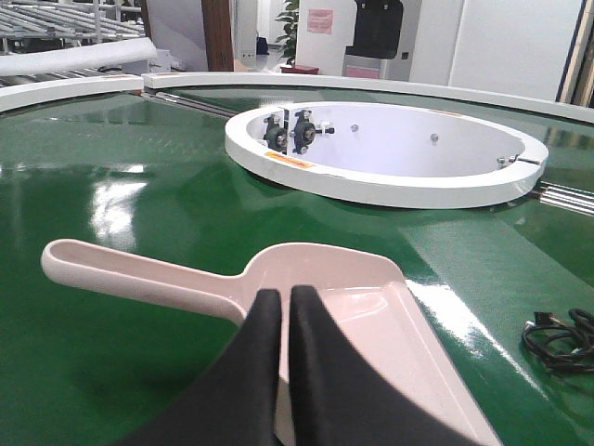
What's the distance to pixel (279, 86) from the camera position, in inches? Roughly 63.8 in.
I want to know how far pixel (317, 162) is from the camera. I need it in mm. Approximately 1139 mm.
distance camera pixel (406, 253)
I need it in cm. Its depth is about 50.9 cm.
